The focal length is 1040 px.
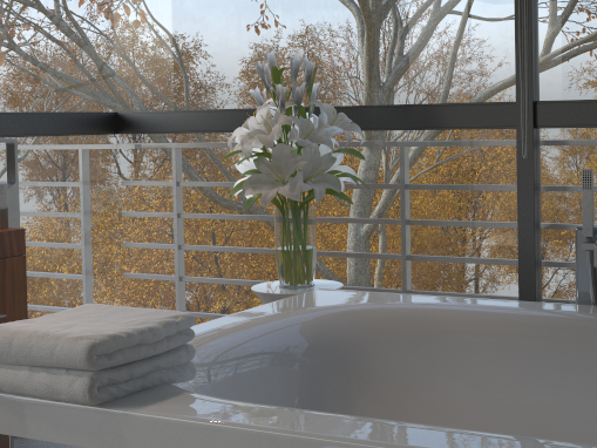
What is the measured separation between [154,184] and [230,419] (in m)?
7.48

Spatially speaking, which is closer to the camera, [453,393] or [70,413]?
[70,413]

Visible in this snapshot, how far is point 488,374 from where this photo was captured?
277 cm

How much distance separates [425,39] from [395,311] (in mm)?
14586

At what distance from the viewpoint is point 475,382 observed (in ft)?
9.13

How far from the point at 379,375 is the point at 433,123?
3.76 ft

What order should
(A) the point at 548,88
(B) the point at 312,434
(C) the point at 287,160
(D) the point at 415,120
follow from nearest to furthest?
1. (B) the point at 312,434
2. (C) the point at 287,160
3. (D) the point at 415,120
4. (A) the point at 548,88

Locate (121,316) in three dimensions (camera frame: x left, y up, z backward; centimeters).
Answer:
(36, -19, -222)

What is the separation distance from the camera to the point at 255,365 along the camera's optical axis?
8.74 ft

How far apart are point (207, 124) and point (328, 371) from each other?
5.36 ft

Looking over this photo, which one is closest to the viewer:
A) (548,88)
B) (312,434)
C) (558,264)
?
(312,434)

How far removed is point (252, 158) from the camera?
3.54 meters

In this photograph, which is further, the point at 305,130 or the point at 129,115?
the point at 129,115

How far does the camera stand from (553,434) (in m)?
2.63

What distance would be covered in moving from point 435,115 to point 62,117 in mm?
1499

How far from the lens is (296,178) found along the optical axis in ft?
10.8

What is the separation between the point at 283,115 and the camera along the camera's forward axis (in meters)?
3.31

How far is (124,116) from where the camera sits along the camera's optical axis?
4407 mm

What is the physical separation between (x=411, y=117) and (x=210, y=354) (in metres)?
1.49

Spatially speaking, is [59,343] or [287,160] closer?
[59,343]

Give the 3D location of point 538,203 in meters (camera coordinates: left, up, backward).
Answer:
(-1.56, 0.13, -6.65)

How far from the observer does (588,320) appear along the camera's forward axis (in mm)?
2684

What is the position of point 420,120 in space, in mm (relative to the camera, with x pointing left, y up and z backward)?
(-437, 372, -3696)
